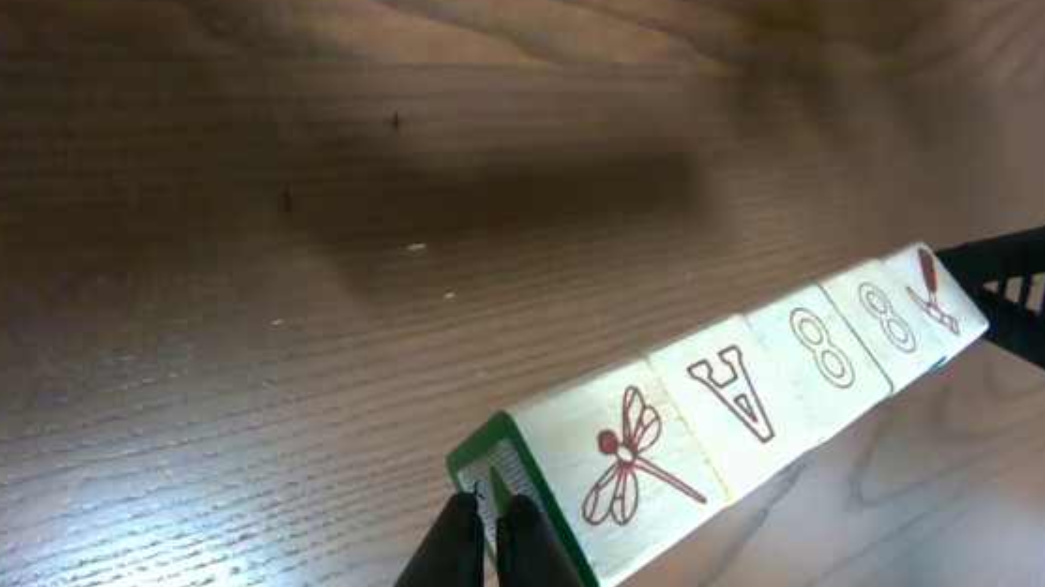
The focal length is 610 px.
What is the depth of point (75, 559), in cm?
13.5
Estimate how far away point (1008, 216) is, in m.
0.417
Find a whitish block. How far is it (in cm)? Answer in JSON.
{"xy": [923, 280], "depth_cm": 15.8}
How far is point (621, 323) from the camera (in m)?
0.222
